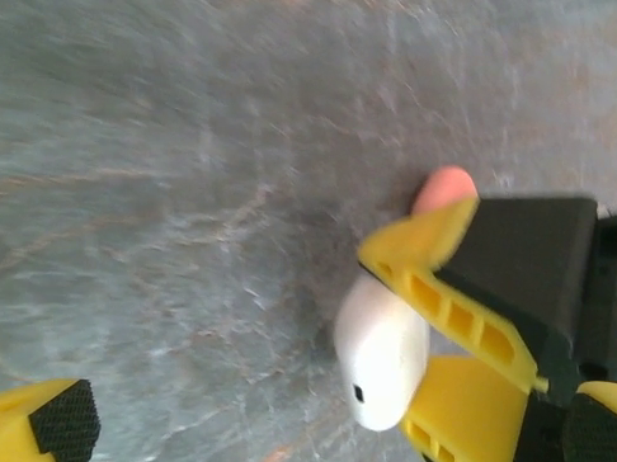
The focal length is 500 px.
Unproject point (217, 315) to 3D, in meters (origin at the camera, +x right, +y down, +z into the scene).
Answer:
(-0.029, 0.027, 0.160)

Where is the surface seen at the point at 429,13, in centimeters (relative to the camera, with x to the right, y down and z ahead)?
(6.0, -10.8, 24.3)

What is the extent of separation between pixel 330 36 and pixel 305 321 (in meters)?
0.110

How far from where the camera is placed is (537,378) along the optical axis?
4.83 inches

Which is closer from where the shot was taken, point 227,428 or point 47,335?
point 47,335

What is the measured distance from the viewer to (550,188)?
393 millimetres

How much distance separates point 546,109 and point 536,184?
6.1cm

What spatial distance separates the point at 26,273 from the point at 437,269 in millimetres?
102

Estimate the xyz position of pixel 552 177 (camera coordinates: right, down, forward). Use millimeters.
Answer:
(197, -44, 395)

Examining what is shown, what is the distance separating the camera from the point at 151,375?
0.144 meters

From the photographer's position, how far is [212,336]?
0.160m

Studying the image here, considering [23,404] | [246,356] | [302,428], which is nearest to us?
[23,404]

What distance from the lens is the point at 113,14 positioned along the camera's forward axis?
129 millimetres

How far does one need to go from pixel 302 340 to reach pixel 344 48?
4.55 inches

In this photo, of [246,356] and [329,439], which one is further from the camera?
[329,439]

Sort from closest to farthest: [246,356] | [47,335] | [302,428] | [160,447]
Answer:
[47,335] → [160,447] → [246,356] → [302,428]

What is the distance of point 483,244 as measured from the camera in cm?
13.5

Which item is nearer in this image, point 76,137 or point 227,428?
point 76,137

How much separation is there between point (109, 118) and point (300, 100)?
0.238 feet

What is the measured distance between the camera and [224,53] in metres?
0.155

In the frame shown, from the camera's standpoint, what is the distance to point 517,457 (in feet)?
0.528

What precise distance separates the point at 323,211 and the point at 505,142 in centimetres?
18.4

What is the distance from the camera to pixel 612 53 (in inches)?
20.69
